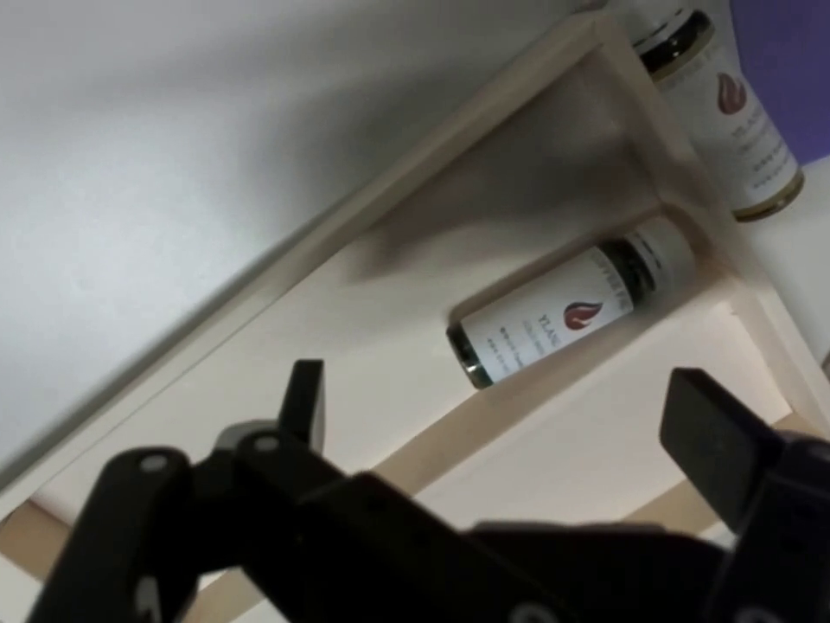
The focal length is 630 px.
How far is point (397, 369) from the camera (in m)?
0.229
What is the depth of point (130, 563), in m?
0.085
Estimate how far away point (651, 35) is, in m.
0.170
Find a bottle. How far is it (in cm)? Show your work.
Position in the image: (635, 266)
Edges: (458, 358), (686, 241)
Size in pixels = sqrt((686 - 458)**2 + (358 - 241)**2) = 256 px
Actual size ~ 7.8 cm
Distance from the camera = focal length * actual size / size in pixels = 630 * 7.8 / 256 = 19.2 cm
